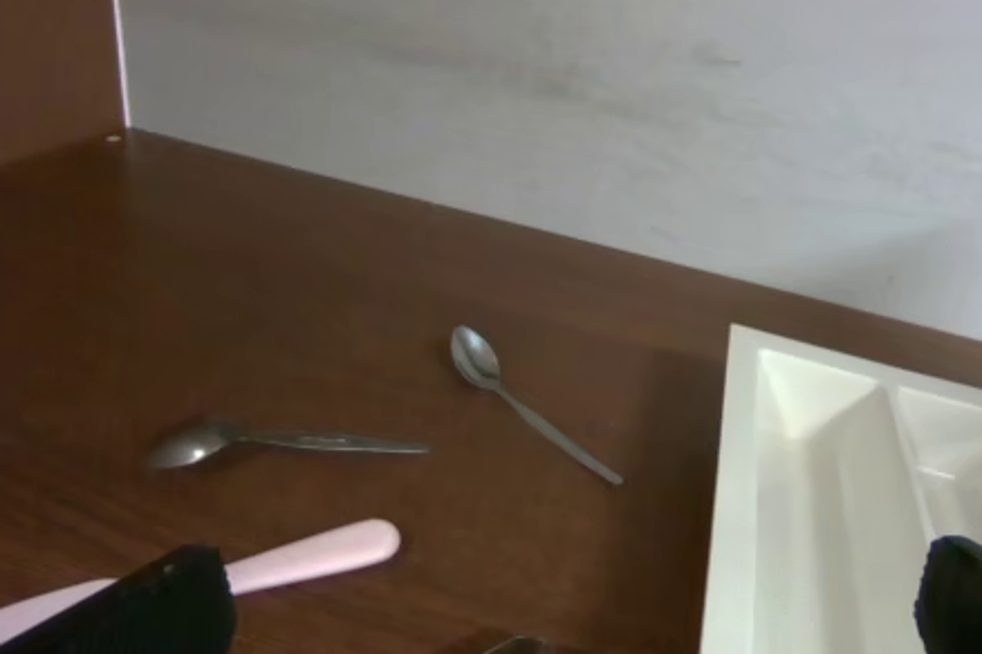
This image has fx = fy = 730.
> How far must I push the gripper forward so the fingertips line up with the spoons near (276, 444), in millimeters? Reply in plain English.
Depth-wise, along the approach, the spoons near (276, 444) lies in front of the fingers by 221 mm.
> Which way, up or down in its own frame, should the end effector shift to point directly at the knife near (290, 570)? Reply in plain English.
In the tool frame, pointing straight at the knife near (290, 570) requires the gripper to move down.
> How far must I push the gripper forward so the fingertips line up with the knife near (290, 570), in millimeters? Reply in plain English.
Depth-wise, along the approach, the knife near (290, 570) lies in front of the fingers by 144 mm.
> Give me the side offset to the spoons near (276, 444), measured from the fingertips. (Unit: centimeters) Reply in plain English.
The lateral move that lines the hand up with the spoons near (276, 444) is 14.9 cm to the left.
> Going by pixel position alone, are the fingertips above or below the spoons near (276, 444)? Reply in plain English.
The fingertips appear below the spoons near (276, 444) in the image.
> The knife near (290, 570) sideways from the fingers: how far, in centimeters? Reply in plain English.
The left/right displacement of the knife near (290, 570) relative to the tool tip is 11.5 cm to the left.
